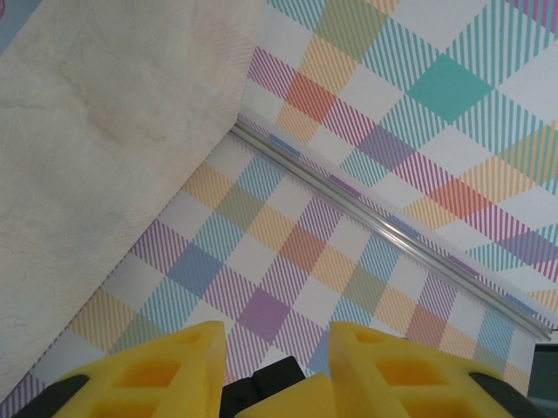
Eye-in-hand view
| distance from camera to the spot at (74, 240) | 41.1 centimeters |
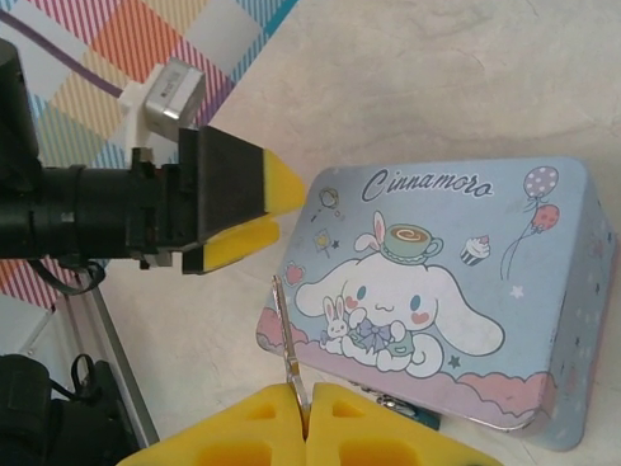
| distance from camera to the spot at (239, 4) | 69.9 centimeters |
